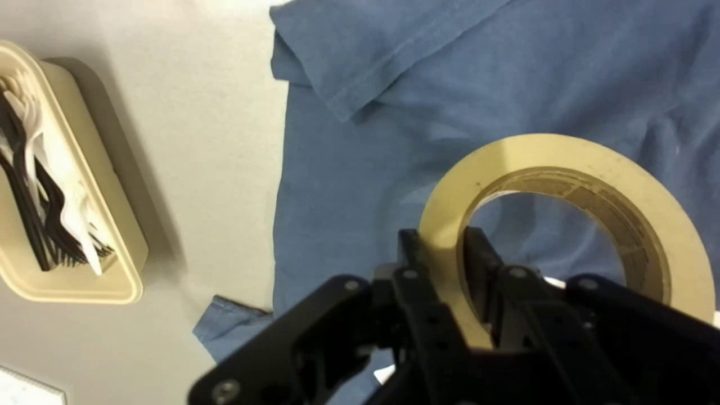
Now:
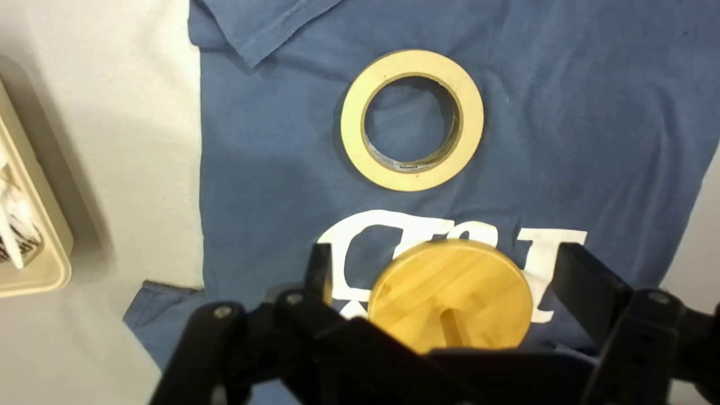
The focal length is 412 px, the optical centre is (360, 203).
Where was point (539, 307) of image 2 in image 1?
hidden
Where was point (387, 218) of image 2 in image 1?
hidden
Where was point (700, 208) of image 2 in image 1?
out of view
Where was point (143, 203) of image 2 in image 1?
[216, 222]
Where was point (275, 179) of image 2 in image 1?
[358, 214]
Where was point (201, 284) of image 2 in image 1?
[270, 307]
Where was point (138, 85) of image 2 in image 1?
[214, 101]
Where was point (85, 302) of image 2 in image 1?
[159, 306]
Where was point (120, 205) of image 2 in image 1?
[193, 221]
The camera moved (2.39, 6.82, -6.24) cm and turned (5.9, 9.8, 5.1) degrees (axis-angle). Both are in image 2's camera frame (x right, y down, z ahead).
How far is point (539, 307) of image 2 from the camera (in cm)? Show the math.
Match in image 1: hidden, so can't triangulate
Depth by eye ≈ 44.7 cm
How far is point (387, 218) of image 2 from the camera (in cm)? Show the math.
Match in image 1: hidden, so can't triangulate
Depth by eye ≈ 40.4 cm
